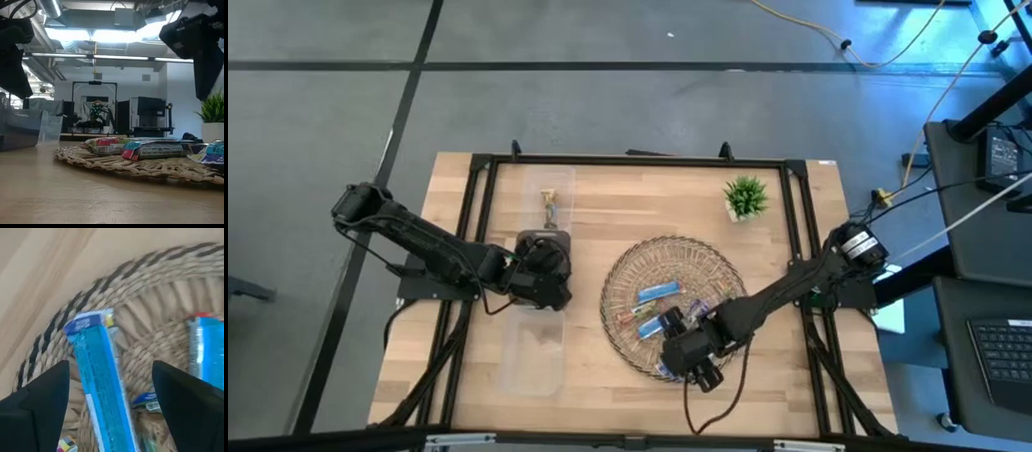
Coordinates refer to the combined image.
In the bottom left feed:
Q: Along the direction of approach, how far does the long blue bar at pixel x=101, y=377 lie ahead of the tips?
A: 2.1 centimetres
